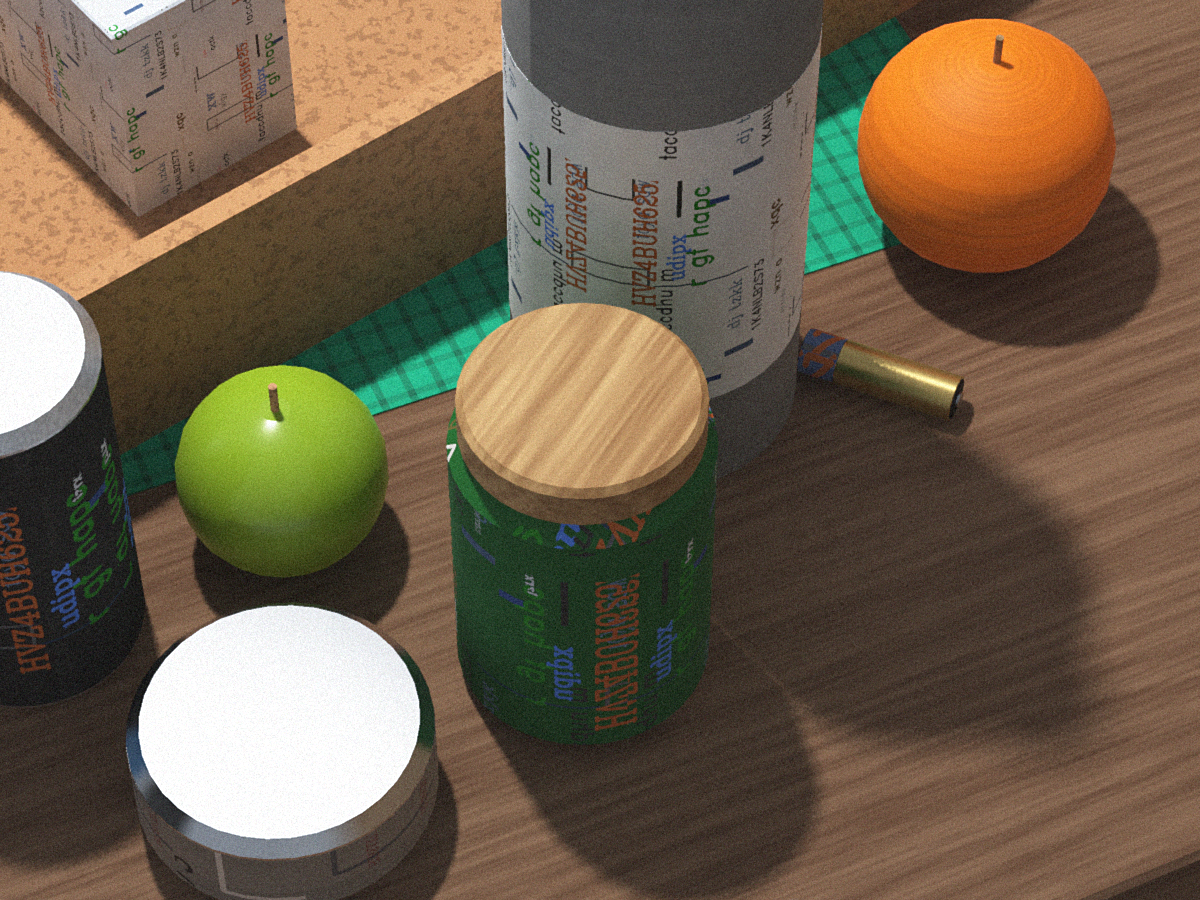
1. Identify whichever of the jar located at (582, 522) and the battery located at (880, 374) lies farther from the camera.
the battery
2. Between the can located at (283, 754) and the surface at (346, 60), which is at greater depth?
the surface at (346, 60)
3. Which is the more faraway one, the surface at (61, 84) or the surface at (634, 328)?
the surface at (61, 84)
